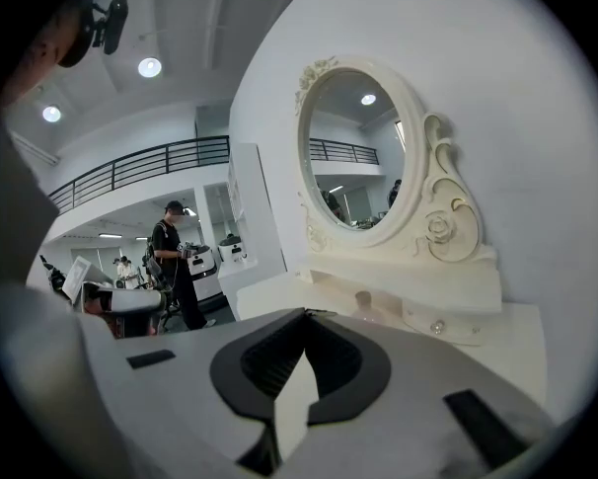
Query: I want to know how far the spot at pixel [229, 182] is from the camera.
Result: About 1.82 m.
Query: Pick the nearer of the person at [174, 263] and the spot at pixel [296, 289]. Answer 'N/A' if you can't see it.
Result: The spot at pixel [296, 289] is closer.
Query: At which pixel can you see any container, and how far away, in m? Answer 'N/A' if you can't see it.
Result: [363, 302], 0.27 m
